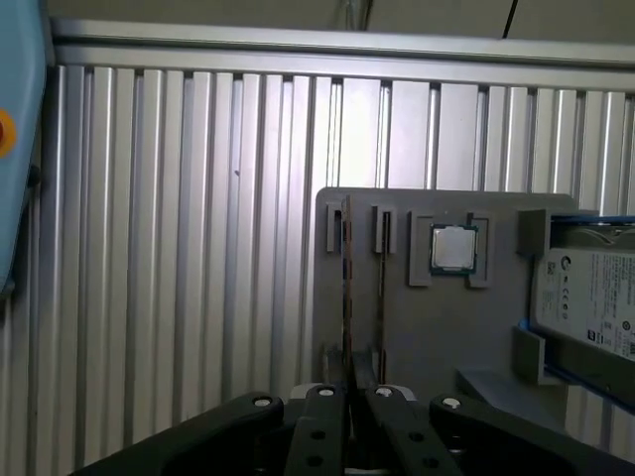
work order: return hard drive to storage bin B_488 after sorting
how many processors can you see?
there is one processor.
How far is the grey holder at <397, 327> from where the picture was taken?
12.2 in
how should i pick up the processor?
gently, by its edges
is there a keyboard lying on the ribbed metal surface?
no, there's no keyboard on it.
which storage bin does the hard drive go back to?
it goes back to bin B_488.
